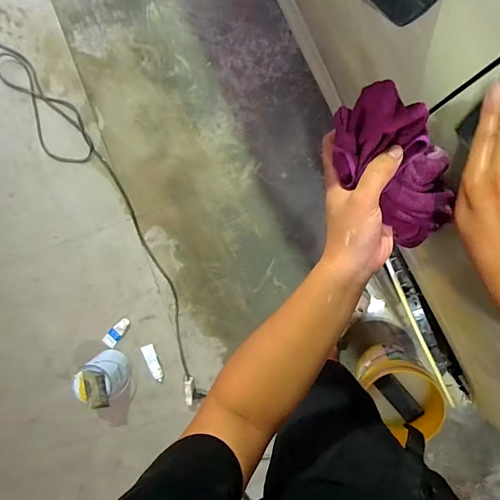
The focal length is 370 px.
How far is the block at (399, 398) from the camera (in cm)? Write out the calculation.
Endpoints: (381, 376), (417, 418)
Physical span ≈ 18.3 cm
Span in the image = √((417 − 381)² + (418 − 376)²) = 55 px
Depth = focal length × physical span ÷ span in the image = 370 × 18.3 ÷ 55 = 123.1 cm
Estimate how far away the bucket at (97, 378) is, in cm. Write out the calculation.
Endpoints: (79, 401), (126, 355)
Physical span ≈ 22.6 cm
Span in the image = √((126 − 79)² + (401 − 355)²) = 66 px
Depth = focal length × physical span ÷ span in the image = 370 × 22.6 ÷ 66 = 126.7 cm
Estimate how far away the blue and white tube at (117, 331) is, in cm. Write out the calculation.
Endpoints: (128, 319), (105, 345)
Physical span ≈ 13.2 cm
Span in the image = √((128 − 105)² + (345 − 319)²) = 35 px
Depth = focal length × physical span ÷ span in the image = 370 × 13.2 ÷ 35 = 139.5 cm
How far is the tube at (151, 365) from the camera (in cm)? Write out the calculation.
Endpoints: (146, 345), (160, 383)
Physical span ≈ 15.3 cm
Span in the image = √((160 − 146)² + (383 − 345)²) = 40 px
Depth = focal length × physical span ÷ span in the image = 370 × 15.3 ÷ 40 = 141.5 cm
